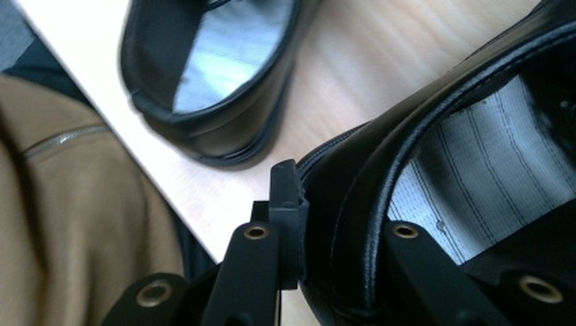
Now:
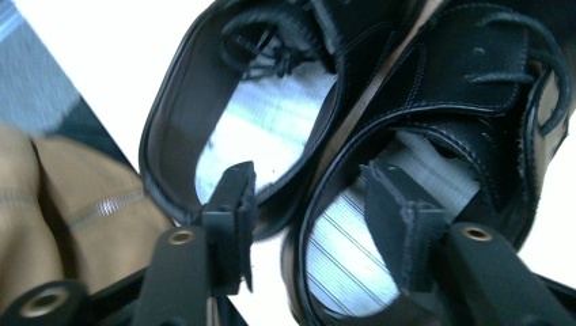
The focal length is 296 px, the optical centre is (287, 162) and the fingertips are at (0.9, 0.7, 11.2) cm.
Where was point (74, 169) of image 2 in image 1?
[28, 103]
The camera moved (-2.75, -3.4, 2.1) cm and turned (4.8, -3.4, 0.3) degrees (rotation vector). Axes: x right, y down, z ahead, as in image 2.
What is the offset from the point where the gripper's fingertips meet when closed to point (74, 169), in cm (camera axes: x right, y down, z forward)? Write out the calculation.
In image 1: (28, 103)
Lens distortion: small
Corrected for the turn = (28, 103) rotated by (-4.8, 3.4, -0.3) degrees = (60, 132)
Parallax in y = 132 - 169 = -37 px
Pixels from centre = 132 - 162 = -30 px
Depth = (focal length × move down - pixels from centre × move ahead) / parallax = (296 × (-3.4) - (-30) × 2.1) / (-37) = (-1006.4 - (-63)) / (-37) = -943.4 / (-37) = 25.5 cm
Right of the camera ≈ -18.5 cm
Down from the camera ≈ 0.6 cm
From the fingertips = (right, down, depth) - fingertips = (-18.5, 0.6, 25.5) - (0.9, 0.7, 11.2) = (-19.4, -0.1, 14.3) cm
Between the fingers? no
